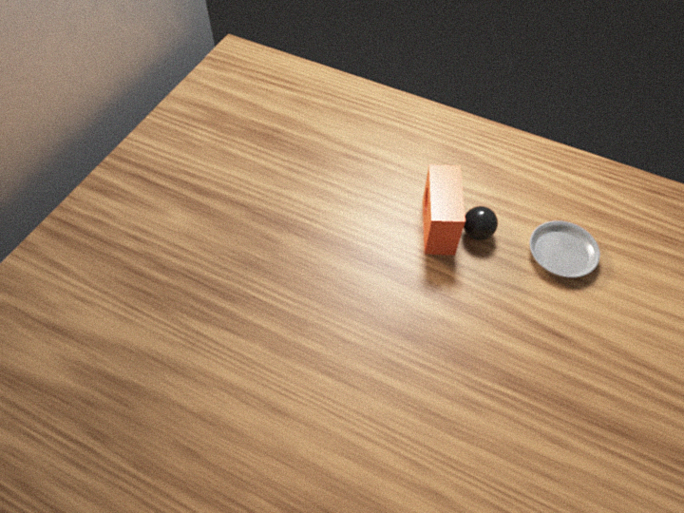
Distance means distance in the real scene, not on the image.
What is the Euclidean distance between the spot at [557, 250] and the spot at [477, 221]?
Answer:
10 centimetres
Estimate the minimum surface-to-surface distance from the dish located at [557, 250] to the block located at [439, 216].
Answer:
8 centimetres
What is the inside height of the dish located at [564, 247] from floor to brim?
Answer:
1 centimetre
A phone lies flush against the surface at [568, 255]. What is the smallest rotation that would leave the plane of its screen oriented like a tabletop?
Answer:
0 deg
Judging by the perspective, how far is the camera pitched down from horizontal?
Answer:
56 deg
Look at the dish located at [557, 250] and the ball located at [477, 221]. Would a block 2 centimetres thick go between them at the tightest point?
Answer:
Yes
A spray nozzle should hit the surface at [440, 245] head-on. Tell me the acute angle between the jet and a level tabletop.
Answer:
0 deg
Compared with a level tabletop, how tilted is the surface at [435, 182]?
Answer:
1 deg
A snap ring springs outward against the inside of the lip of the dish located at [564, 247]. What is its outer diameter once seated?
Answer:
7 centimetres
